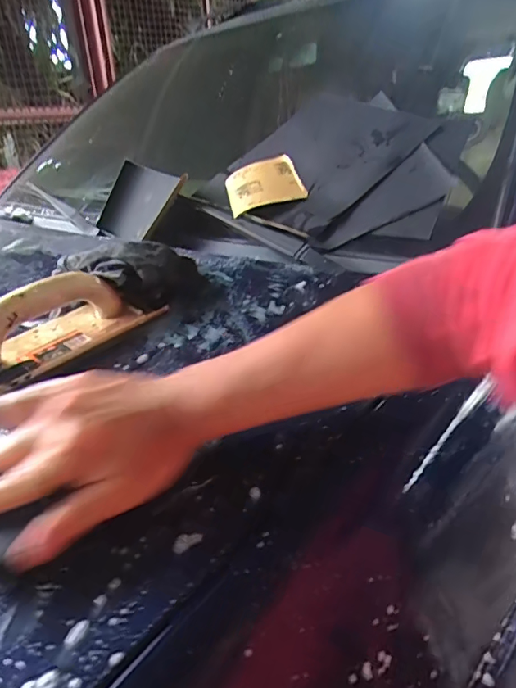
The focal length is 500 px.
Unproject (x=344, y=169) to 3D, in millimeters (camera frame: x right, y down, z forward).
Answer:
(142, -288, 819)

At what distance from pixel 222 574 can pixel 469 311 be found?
218 mm

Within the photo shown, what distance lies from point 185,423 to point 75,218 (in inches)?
35.07

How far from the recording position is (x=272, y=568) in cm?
30.8

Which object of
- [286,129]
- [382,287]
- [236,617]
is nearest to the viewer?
[236,617]

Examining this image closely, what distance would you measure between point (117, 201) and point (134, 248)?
536mm

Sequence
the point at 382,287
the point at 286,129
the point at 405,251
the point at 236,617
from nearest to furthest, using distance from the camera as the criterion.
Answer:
the point at 236,617 < the point at 382,287 < the point at 405,251 < the point at 286,129

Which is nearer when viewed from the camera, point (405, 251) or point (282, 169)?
point (405, 251)

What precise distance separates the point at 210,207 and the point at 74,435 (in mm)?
615

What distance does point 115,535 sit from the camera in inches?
12.90

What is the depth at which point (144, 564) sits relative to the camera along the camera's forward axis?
311mm

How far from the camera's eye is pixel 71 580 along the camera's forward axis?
30.6 cm

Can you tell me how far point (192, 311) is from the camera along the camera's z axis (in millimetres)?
558

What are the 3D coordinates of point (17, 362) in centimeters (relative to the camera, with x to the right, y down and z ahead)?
(-23.1, 1.8, 47.9)

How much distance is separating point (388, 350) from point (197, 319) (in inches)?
10.29

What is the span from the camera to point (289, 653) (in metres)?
0.292

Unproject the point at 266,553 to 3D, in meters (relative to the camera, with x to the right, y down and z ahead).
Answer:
(0.005, 0.131, 0.313)

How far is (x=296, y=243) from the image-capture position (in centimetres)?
69.8

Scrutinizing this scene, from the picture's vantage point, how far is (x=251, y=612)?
0.293 metres

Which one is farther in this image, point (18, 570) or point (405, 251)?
point (405, 251)

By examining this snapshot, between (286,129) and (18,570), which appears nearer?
(18,570)

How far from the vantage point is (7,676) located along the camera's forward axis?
0.267 metres

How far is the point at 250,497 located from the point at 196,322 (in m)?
0.238
